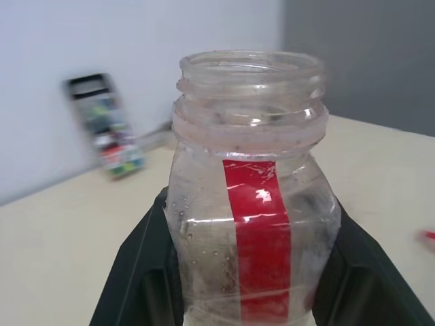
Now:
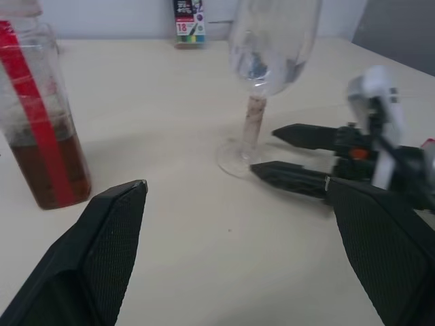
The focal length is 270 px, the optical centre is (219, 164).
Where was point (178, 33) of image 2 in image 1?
[109, 166]
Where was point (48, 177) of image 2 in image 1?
out of view
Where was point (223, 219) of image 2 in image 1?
out of view
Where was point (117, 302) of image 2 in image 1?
on the gripper
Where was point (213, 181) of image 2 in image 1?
out of view
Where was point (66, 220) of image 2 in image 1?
out of view
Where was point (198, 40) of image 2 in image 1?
[135, 165]
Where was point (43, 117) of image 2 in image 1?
out of view
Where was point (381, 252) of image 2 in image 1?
on the gripper
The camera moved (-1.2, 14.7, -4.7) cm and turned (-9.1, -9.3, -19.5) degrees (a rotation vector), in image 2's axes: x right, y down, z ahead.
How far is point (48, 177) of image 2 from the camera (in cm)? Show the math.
In image 1: out of view, so can't triangulate
Depth: about 20.7 cm
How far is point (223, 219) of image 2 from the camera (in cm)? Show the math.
In image 1: out of view, so can't triangulate
Depth: about 23.2 cm
